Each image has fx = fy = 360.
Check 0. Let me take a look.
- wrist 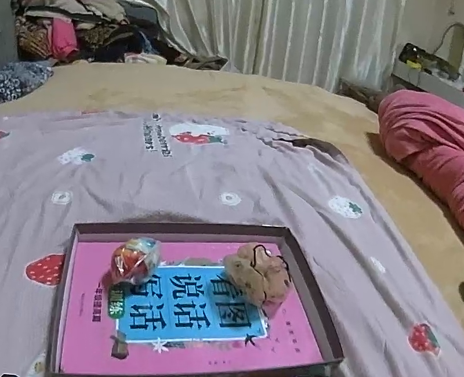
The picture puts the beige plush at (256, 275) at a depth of 41.4 cm.
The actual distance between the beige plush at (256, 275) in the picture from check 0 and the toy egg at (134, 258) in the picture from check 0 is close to 14.4 cm.
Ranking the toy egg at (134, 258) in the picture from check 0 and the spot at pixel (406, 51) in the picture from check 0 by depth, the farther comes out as the spot at pixel (406, 51) in the picture from check 0.
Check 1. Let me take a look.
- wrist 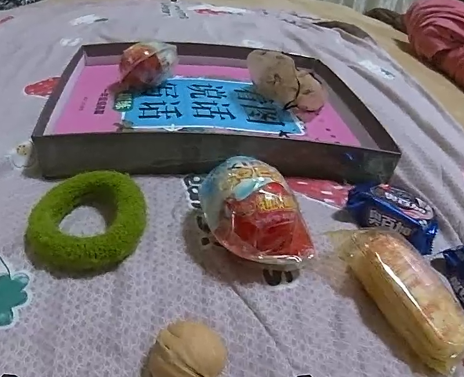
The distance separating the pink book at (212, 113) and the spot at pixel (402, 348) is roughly 26.1 cm.
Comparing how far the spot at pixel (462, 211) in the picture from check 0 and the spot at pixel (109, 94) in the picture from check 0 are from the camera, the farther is the spot at pixel (109, 94) in the picture from check 0.
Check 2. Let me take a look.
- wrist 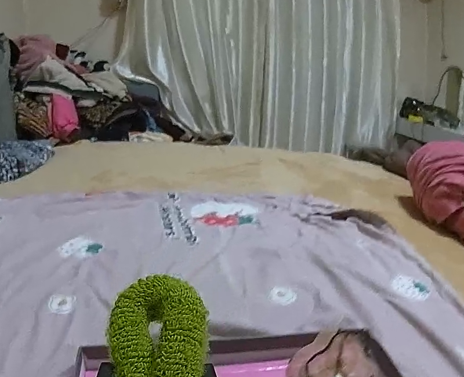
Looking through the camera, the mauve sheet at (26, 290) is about 38.4 cm away.
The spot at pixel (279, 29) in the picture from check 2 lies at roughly 252.5 cm from the camera.
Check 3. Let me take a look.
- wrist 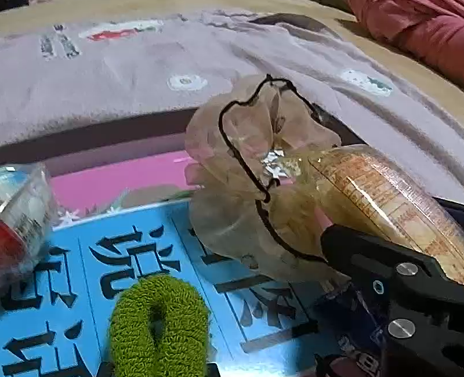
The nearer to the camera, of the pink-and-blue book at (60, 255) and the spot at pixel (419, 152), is the pink-and-blue book at (60, 255).
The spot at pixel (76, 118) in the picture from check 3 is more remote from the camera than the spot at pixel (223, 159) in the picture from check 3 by 8.6 cm.
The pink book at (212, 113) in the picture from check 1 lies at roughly 34.5 cm from the camera.
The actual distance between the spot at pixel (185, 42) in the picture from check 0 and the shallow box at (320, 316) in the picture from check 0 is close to 243.8 cm.
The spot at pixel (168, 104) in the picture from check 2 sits 244.6 cm from the camera.
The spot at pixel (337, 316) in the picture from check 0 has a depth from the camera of 42.6 cm.
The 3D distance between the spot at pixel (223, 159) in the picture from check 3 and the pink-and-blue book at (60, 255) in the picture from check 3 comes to 9.3 cm.
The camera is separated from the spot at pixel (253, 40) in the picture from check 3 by 49.5 cm.
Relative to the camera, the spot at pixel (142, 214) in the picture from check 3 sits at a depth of 19.2 cm.
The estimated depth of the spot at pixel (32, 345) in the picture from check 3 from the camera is 12.4 cm.
